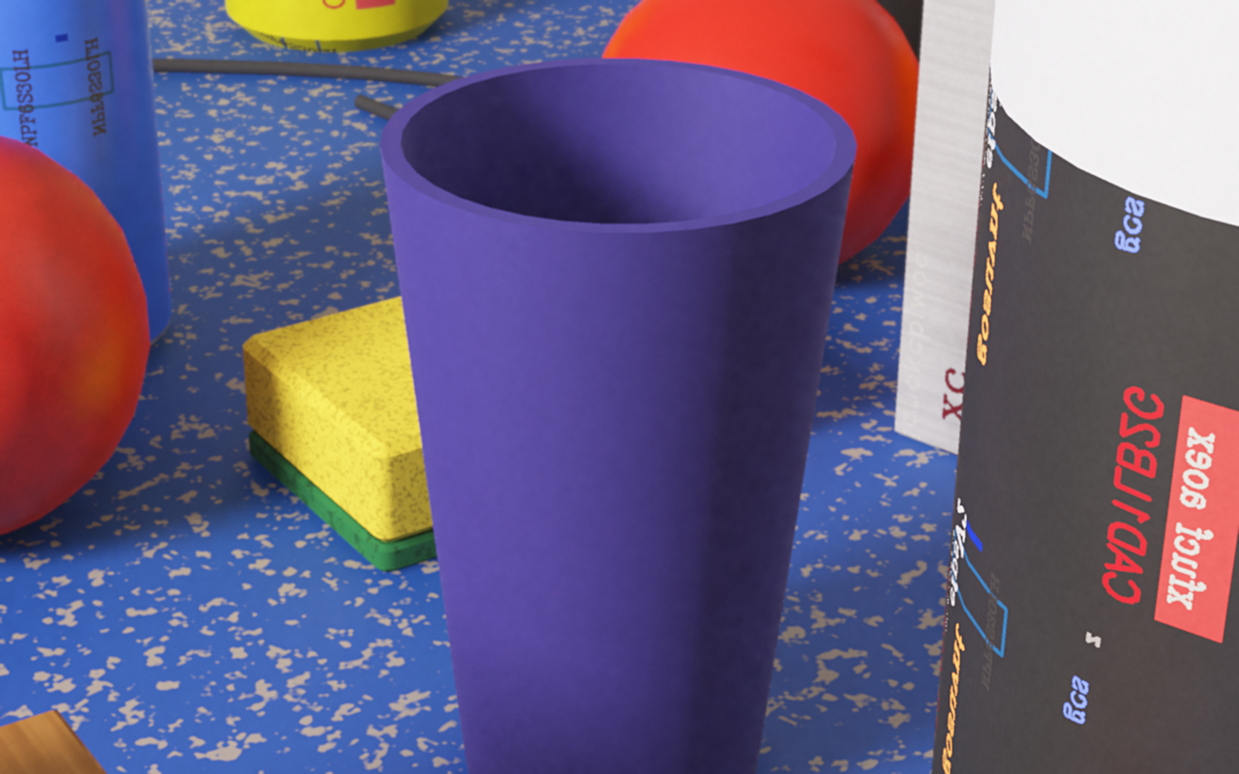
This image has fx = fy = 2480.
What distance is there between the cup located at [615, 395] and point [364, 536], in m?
Approx. 0.132 m

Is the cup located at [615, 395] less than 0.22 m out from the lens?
No

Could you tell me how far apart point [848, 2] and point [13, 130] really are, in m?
Approx. 0.187 m

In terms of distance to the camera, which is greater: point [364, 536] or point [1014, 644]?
Point [364, 536]

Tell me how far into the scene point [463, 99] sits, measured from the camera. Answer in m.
Approx. 0.388 m

